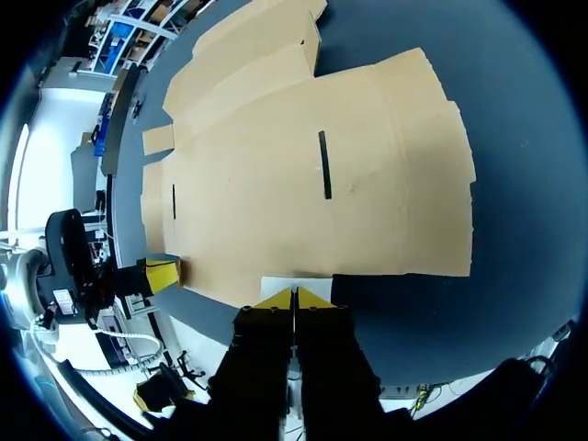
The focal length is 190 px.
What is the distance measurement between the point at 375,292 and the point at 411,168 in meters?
0.077

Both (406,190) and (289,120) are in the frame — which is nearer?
(406,190)

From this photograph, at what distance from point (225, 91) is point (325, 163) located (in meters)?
0.141

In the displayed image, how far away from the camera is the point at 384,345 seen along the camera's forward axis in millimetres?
102

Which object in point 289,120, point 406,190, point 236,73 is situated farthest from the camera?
point 236,73

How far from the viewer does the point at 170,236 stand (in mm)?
217

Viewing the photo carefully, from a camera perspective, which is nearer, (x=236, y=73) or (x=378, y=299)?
(x=378, y=299)

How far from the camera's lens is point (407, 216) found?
0.096 meters

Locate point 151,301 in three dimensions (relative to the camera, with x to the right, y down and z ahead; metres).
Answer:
(-0.310, 0.172, 0.301)

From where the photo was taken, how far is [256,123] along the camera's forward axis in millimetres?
141

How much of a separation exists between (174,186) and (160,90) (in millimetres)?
283

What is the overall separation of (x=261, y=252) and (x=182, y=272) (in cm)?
13.9

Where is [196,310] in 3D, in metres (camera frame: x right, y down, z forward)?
(-0.125, 0.111, 0.201)

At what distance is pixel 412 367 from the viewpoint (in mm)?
91

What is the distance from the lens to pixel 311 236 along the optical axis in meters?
0.124

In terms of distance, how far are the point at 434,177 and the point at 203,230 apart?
196mm

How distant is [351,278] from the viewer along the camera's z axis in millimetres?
113

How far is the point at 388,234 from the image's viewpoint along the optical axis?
0.102 metres

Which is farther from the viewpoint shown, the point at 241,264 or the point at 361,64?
the point at 241,264

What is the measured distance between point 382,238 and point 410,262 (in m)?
0.022

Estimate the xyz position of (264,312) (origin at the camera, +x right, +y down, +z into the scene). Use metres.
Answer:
(-0.014, 0.041, 0.079)

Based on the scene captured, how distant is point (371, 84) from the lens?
9.7 centimetres

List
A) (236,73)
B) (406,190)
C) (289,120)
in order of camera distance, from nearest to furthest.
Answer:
(406,190) < (289,120) < (236,73)
